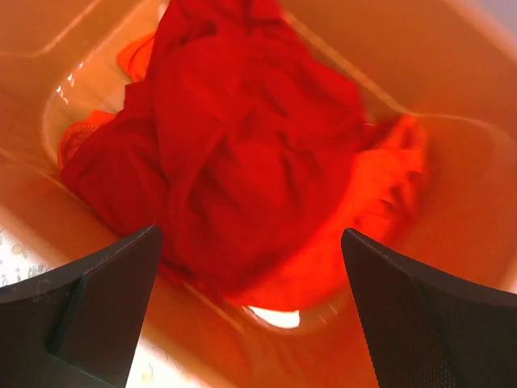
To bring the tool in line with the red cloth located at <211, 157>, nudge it left.
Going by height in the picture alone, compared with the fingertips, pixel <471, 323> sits lower.
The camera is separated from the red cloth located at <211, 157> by 22.9 cm.
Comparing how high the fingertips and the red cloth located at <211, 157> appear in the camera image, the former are lower.
